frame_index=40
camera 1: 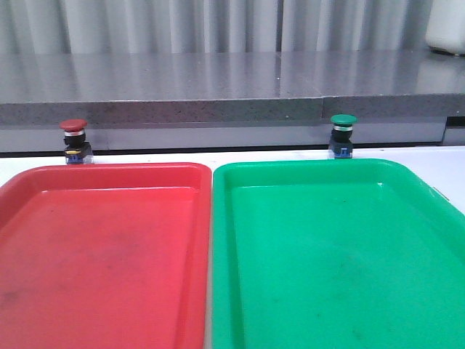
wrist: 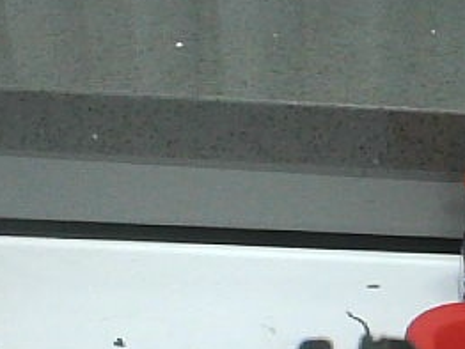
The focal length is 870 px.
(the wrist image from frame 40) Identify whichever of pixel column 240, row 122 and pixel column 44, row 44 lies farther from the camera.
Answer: Pixel column 44, row 44, it's more distant.
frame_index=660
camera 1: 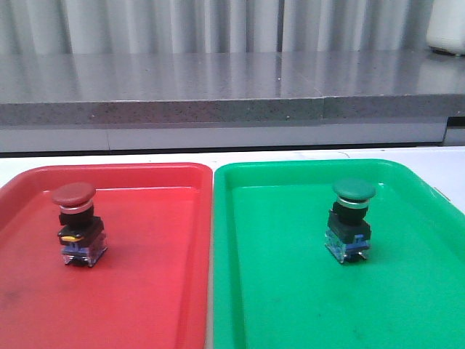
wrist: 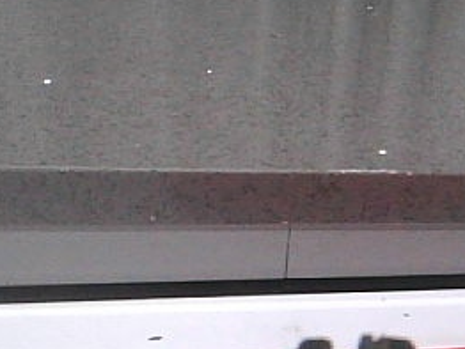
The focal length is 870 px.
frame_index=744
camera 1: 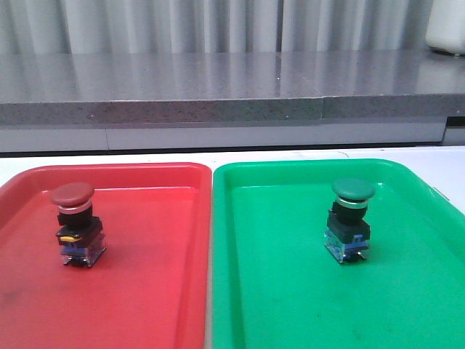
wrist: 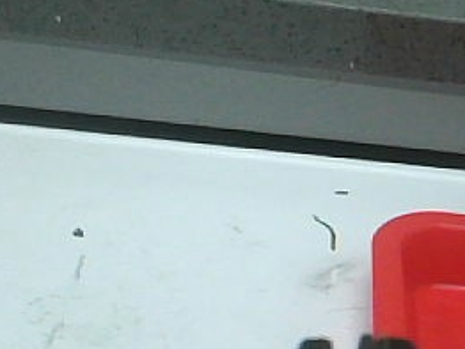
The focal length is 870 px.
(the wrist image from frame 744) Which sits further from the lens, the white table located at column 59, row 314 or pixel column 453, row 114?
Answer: Pixel column 453, row 114, by depth.
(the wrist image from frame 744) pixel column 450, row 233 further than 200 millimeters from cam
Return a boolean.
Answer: true
